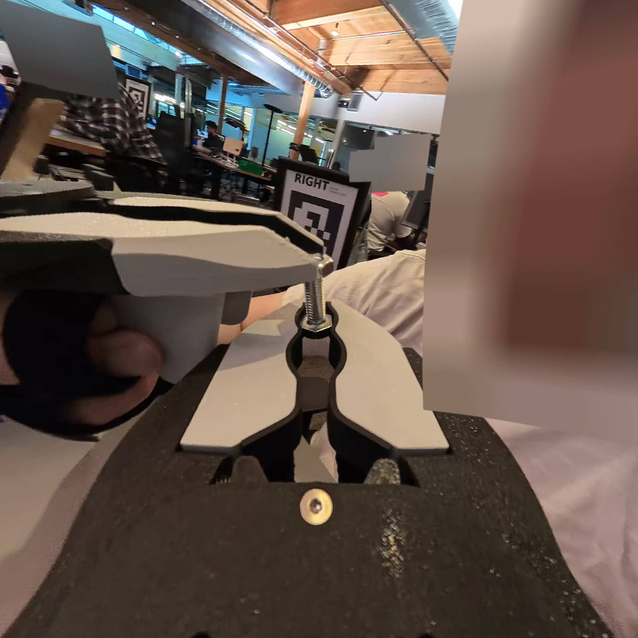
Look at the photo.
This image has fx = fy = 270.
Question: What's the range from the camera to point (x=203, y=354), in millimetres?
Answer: 94

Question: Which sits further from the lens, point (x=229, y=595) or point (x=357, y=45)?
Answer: point (x=357, y=45)

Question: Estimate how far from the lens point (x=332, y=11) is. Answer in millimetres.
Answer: 3750

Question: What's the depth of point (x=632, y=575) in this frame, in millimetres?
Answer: 183

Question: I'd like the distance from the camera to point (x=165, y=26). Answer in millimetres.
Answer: 4192

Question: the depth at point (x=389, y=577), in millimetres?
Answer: 41

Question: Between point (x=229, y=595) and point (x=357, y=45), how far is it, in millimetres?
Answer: 6987

